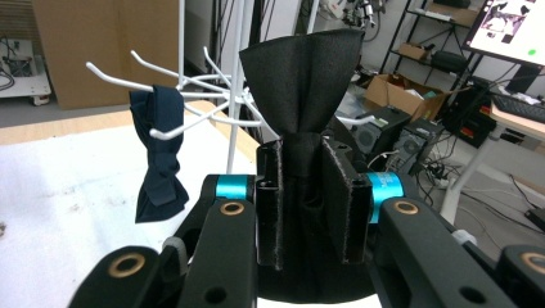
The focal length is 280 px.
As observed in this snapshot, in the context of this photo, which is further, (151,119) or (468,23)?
(468,23)

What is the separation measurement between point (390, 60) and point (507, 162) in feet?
6.245

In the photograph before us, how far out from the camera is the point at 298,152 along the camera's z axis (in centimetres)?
8.8

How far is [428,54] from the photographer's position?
260.5 centimetres

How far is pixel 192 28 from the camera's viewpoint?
2194mm

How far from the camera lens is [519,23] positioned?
1151mm

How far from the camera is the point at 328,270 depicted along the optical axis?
0.269 ft

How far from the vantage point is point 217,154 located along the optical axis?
502 millimetres

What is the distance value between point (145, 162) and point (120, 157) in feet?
0.139

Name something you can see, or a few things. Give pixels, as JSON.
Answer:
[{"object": "black bow tie", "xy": [302, 71]}, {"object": "navy bow tie", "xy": [158, 154]}]

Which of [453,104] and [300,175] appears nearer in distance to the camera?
[300,175]

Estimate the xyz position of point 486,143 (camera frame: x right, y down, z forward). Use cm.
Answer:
(108.7, -5.2, 140.8)

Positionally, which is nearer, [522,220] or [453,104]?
[522,220]

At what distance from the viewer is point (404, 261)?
0.188ft

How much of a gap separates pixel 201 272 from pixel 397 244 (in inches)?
1.62

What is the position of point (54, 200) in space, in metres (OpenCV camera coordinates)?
(-0.280, 0.061, 0.356)

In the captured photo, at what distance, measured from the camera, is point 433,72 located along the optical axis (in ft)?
8.875

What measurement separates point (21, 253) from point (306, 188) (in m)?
0.358
